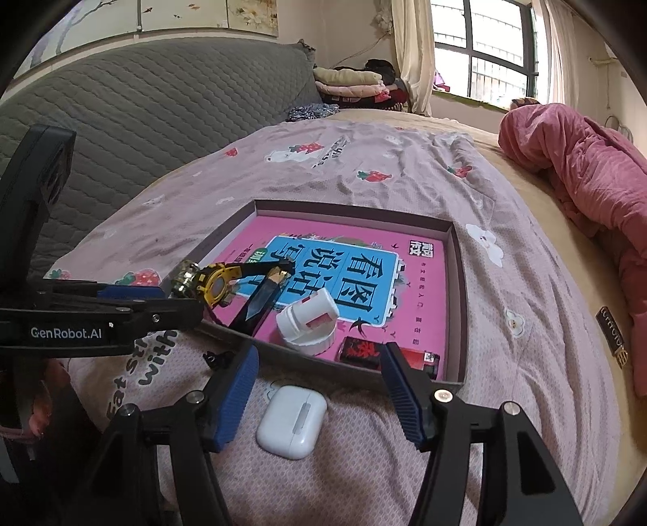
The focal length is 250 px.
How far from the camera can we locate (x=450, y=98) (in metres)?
1.86

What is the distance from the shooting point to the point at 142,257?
1.082 feet

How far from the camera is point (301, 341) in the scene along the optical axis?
193 mm

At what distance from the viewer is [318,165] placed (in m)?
0.54

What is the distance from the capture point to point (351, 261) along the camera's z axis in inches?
11.27

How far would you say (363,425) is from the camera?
166 mm

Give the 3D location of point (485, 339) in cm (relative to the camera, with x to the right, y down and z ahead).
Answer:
(15.3, 5.2, 19.0)

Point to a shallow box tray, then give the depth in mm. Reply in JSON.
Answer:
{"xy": [457, 283], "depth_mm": 223}

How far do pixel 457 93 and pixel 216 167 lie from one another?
10.981 ft

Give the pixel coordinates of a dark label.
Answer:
[611,338]

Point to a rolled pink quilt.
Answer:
[586,174]

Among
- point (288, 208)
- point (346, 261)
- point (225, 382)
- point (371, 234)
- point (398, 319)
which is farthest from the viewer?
point (288, 208)

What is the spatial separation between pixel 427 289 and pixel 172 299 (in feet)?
0.76

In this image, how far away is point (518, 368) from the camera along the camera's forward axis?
0.584ft

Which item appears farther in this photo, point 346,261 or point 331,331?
point 346,261

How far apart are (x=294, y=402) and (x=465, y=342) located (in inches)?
5.48

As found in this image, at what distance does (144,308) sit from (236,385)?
0.225ft

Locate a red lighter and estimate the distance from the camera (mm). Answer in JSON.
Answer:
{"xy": [364, 350], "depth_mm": 187}

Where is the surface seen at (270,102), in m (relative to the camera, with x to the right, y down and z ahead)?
(-0.268, -0.956, 1.039)

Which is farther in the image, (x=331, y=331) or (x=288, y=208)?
(x=288, y=208)

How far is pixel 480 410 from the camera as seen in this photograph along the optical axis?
6.8 cm

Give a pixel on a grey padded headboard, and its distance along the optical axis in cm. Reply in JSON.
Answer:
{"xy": [142, 113], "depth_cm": 48.4}

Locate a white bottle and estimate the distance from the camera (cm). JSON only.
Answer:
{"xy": [309, 324], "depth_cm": 19.1}
